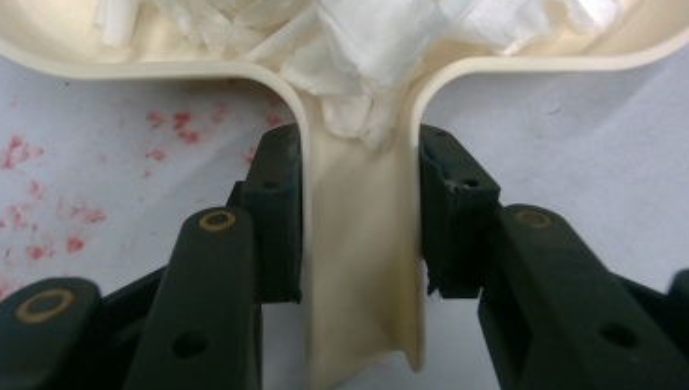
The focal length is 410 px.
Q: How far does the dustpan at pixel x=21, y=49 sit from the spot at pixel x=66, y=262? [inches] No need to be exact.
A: Roughly 2 in.
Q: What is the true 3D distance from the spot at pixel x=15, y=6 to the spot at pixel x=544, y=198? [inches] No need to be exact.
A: Just about 5 in.
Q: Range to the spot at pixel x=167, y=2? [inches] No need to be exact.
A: Estimated at 3 in.
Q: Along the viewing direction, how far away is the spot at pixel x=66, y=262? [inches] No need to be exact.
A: Close to 4 in.
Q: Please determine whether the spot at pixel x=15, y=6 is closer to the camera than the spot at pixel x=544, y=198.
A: Yes
